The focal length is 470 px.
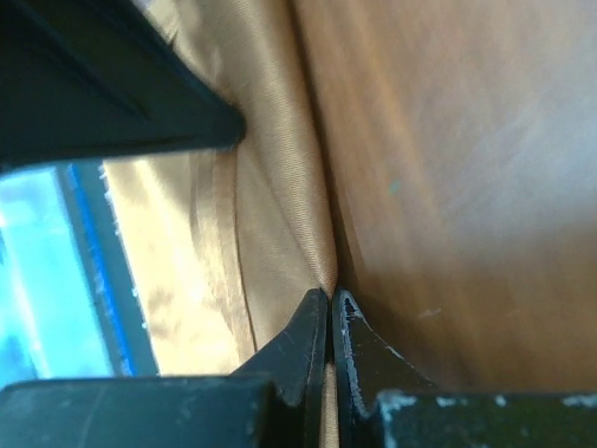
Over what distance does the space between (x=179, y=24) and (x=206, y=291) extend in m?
0.114

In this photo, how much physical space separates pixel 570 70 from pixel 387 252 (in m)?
0.066

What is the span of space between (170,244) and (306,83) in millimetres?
133

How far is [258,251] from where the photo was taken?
171 mm

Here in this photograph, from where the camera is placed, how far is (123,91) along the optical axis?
0.144 meters

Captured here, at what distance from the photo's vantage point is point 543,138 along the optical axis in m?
0.092

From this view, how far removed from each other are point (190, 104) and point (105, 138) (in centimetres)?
3.0

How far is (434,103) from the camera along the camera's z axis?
111 mm

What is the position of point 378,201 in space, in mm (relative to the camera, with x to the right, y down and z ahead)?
(23, -6, 131)

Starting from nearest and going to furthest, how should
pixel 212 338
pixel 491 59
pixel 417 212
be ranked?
pixel 491 59 → pixel 417 212 → pixel 212 338

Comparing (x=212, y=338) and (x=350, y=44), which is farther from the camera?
(x=212, y=338)

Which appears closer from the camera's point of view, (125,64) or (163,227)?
(125,64)

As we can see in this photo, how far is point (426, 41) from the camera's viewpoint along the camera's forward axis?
0.359 feet

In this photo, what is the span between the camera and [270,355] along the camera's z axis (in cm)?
9.1

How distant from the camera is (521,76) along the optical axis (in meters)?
0.093

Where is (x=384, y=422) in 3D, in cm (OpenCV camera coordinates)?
(0.6, 1.4, 3.2)

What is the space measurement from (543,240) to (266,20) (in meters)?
0.102

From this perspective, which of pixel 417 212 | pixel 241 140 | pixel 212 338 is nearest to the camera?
pixel 417 212

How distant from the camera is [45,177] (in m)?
0.437

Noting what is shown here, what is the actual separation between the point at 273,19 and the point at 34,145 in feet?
0.251

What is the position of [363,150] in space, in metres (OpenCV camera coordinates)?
(0.019, -0.021, 0.132)

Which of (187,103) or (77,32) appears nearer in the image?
(77,32)

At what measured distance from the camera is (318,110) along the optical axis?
0.473 ft
